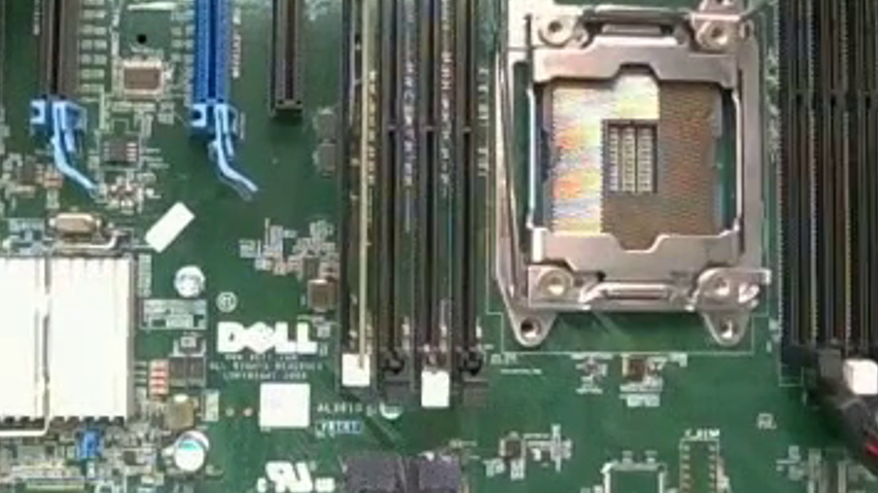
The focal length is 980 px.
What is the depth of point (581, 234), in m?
0.266
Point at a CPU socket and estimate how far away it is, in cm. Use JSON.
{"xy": [631, 159], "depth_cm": 27.1}
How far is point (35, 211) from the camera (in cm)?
26.2
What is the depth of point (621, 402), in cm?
27.0
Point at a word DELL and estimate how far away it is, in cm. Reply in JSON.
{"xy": [274, 333], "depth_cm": 26.4}
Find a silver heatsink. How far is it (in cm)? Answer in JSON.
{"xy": [40, 333], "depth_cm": 25.2}
